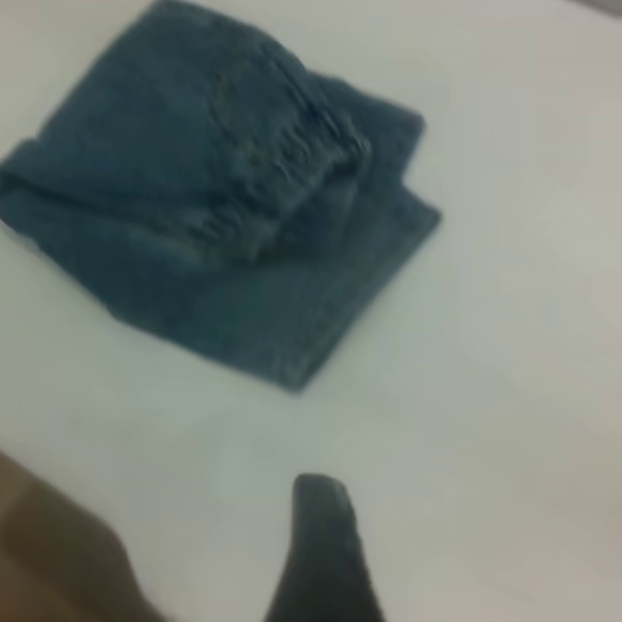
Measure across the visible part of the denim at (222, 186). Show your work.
Physical size ≈ 22.4 cm
Edge pixels: (115, 316), (316, 73)
Size in pixels = √((316 - 115)² + (316 - 73)²) = 315 px
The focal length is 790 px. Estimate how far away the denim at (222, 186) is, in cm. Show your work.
Depth = focal length × physical size / size in pixels = 790 × 22.4 / 315 = 56.2 cm
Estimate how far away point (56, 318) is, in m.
0.548
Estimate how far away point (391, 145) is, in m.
0.591
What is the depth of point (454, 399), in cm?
49.9
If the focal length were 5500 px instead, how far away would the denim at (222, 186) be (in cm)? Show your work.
Depth = focal length × physical size / size in pixels = 5500 × 22.4 / 315 = 391.1 cm
